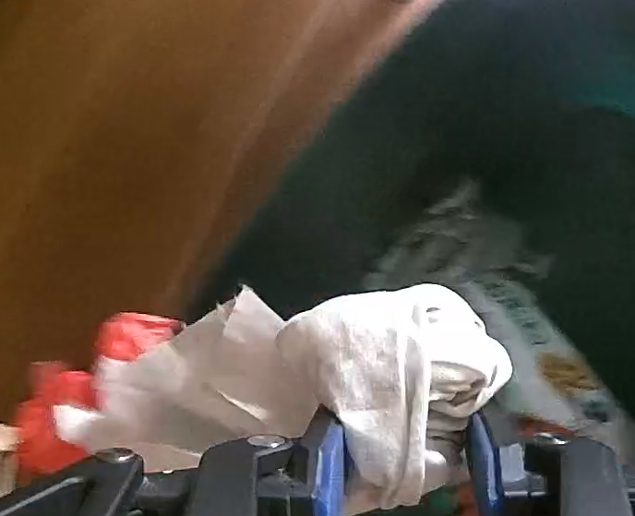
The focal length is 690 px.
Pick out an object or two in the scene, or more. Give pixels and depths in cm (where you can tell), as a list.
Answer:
- crumpled white tissue wad (397, 367): 12.6 cm
- red plastic bag (83, 395)
- teal trash bin (608, 35)
- crumpled wrapper (461, 238)
- printed carton (553, 358)

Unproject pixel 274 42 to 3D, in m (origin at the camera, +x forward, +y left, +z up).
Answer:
(0.518, 0.036, 0.167)

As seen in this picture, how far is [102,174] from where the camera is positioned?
472 mm

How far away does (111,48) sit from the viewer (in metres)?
0.503

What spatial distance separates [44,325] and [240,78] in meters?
0.229

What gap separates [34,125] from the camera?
478mm

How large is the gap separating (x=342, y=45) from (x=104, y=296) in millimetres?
263

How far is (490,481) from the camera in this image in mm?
101

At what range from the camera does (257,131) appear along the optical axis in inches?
19.39

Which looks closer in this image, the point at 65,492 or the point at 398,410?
the point at 65,492

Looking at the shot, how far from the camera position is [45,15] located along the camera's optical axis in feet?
1.663

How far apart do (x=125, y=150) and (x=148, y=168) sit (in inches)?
0.90

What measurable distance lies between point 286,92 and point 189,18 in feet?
0.342

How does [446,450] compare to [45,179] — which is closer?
[446,450]

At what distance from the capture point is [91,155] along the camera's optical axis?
18.73 inches

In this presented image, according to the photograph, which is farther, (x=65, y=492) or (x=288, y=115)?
(x=288, y=115)

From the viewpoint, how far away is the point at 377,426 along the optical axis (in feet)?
0.412

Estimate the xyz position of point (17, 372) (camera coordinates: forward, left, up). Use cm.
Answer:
(42.5, 20.2, -7.6)
